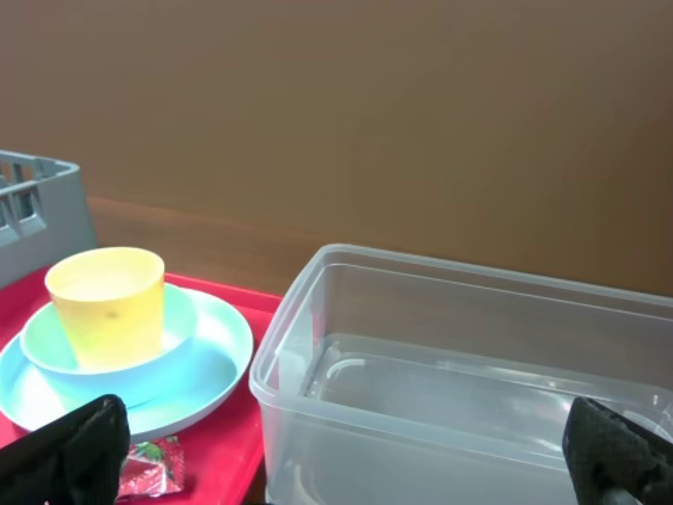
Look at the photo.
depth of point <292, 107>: 58.2 centimetres
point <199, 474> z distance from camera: 28.3 centimetres
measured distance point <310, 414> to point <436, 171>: 43.1 centimetres
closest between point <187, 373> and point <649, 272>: point <187, 373>
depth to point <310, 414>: 21.0 centimetres
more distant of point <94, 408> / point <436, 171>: point <436, 171>
